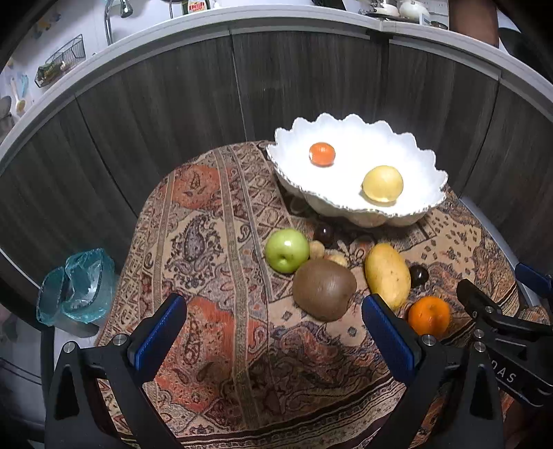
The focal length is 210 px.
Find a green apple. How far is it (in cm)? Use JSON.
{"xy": [287, 250], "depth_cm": 21.4}
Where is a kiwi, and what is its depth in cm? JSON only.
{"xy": [325, 288], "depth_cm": 17.7}
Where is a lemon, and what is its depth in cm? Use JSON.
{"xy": [383, 184], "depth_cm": 25.7}
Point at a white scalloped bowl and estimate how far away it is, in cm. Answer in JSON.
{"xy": [346, 211], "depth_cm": 22.2}
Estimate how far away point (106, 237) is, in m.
0.57
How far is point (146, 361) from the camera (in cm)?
5.9
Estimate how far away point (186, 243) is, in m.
0.27
